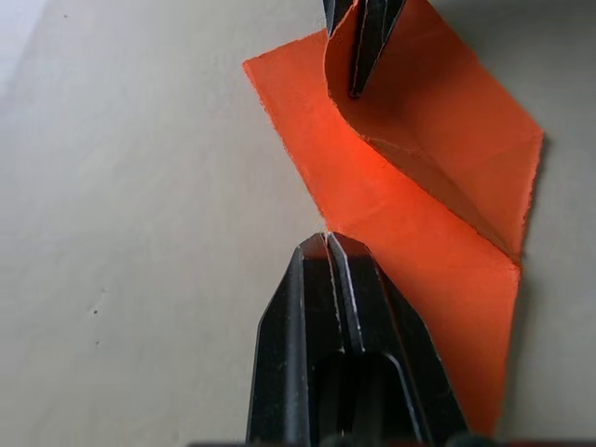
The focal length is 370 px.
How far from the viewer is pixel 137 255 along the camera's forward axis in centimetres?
11.3

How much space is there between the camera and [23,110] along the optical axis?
0.149 meters

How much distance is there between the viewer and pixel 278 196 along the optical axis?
0.115 m

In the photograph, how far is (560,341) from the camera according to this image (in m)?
0.086

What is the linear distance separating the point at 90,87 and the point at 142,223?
72 mm

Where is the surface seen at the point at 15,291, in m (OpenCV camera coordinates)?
(-0.088, 0.022, 0.113)

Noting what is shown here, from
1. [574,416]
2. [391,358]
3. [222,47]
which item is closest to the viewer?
[391,358]

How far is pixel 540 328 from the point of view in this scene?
8.8 cm

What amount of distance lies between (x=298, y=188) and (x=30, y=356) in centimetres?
9.1

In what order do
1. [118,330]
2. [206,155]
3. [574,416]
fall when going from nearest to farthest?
[574,416] → [118,330] → [206,155]

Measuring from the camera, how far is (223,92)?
13.8 cm

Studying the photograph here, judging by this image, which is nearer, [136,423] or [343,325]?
[343,325]

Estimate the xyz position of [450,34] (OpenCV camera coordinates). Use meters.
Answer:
(0.056, -0.069, 0.134)

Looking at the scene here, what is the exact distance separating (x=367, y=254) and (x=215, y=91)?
0.094m

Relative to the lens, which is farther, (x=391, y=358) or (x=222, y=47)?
(x=222, y=47)

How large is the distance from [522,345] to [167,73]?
0.151 metres

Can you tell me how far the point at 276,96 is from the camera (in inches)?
5.26

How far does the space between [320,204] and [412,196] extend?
2.7 centimetres

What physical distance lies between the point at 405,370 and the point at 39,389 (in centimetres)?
9.9

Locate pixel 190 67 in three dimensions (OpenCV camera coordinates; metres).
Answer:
(-0.043, -0.062, 0.146)

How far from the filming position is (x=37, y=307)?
110 millimetres

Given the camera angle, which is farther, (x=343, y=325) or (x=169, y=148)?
(x=169, y=148)

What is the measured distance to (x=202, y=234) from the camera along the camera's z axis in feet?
0.371
